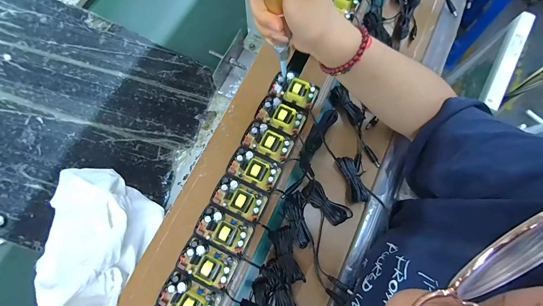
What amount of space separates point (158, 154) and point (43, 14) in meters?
0.350

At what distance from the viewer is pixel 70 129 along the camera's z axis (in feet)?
1.323

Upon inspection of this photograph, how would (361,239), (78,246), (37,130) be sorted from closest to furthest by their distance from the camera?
(78,246) < (361,239) < (37,130)

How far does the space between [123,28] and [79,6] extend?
102 mm

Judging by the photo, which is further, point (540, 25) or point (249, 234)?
point (540, 25)

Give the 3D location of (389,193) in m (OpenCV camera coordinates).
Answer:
(0.176, 0.060, 0.380)

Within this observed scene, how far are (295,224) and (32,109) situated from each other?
0.457 m

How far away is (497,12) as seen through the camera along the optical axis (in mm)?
1055

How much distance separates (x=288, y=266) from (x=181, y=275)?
0.456ft

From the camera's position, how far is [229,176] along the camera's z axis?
33.9cm

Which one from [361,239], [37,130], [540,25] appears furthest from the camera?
[540,25]

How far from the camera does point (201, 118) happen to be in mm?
420

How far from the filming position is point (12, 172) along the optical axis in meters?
0.381

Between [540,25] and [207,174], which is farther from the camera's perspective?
[540,25]

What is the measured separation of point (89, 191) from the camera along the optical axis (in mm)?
323

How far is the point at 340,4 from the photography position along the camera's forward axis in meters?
0.408

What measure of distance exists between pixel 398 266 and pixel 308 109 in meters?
0.220

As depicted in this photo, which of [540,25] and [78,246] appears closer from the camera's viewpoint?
[78,246]

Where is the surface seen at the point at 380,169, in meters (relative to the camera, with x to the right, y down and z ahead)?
(0.170, 0.025, 0.397)

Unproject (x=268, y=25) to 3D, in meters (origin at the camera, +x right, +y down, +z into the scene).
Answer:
(-0.003, -0.123, 0.246)

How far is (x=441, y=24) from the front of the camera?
0.475 m

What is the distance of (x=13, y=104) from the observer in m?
0.410

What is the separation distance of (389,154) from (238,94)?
0.253 m
